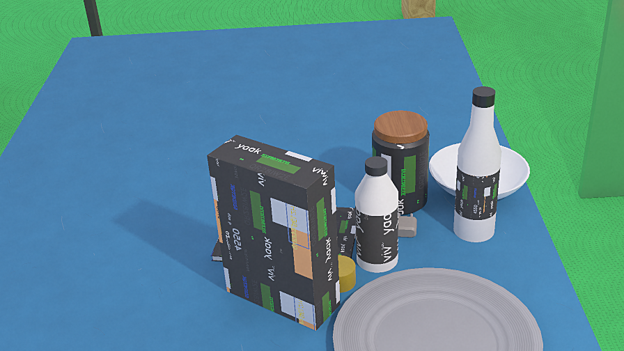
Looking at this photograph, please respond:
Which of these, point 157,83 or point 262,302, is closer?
point 262,302

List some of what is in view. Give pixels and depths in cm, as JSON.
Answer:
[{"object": "bottle", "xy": [377, 218], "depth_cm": 105.5}, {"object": "box", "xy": [277, 228], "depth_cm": 95.9}, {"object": "jar", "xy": [404, 155], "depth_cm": 115.2}]

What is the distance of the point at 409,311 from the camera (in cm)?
103.1

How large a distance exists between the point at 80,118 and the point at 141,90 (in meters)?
0.147

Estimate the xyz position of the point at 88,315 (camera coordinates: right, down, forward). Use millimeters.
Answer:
(-301, 189, 1062)

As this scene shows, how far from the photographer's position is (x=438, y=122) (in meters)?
1.453

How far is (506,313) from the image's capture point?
1007mm

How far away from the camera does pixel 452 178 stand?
128.7 cm

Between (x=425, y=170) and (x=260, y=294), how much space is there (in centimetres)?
32.6

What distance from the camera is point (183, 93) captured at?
63.36 inches

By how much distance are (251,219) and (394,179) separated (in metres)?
0.284

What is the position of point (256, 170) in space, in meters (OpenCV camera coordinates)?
(-0.065, -0.005, 0.931)

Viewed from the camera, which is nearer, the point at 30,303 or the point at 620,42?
the point at 30,303

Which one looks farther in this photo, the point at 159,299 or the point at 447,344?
the point at 159,299

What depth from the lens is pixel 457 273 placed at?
3.520ft

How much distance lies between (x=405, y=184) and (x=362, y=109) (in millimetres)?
363

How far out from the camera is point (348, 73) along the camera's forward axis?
1648 mm

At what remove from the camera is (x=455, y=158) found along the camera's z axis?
4.294ft
